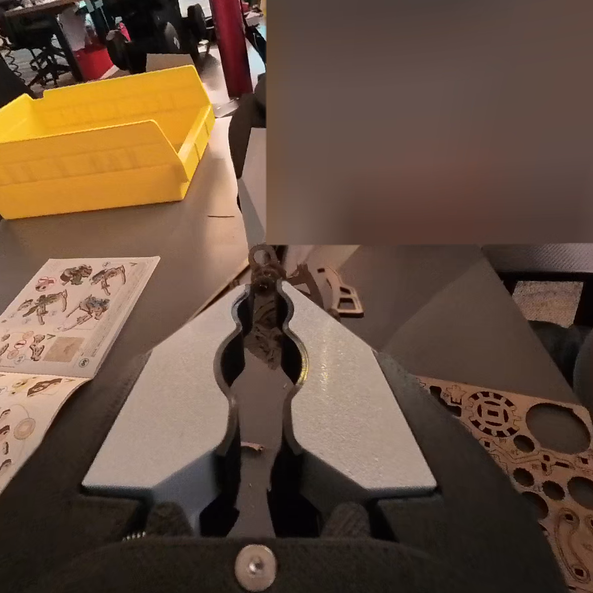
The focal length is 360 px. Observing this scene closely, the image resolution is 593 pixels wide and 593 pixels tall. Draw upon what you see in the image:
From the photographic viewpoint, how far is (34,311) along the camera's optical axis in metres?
0.335

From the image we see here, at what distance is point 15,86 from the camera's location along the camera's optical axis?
0.979 metres

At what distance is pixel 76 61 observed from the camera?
3550mm

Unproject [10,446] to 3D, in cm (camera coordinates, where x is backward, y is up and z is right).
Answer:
(-21.8, -10.2, -19.3)

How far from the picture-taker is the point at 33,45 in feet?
11.881

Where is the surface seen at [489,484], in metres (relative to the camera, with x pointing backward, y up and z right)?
(-0.066, -0.034, 0.034)

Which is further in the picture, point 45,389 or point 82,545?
point 45,389

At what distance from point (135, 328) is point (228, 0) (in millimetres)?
734

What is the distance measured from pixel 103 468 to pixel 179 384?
0.024 meters

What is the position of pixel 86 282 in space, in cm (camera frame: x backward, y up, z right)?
(-36.0, 1.3, -22.3)

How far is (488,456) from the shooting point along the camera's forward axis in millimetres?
71

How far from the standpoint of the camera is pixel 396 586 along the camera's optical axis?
0.047 m

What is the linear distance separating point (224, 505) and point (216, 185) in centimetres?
39.7

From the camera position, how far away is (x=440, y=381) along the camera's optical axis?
0.244 metres

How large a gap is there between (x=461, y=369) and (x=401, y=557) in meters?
0.225

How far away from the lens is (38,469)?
0.202 ft

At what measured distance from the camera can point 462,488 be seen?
0.211ft

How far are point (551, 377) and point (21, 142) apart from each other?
548 mm

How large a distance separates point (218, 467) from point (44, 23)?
4.995 meters
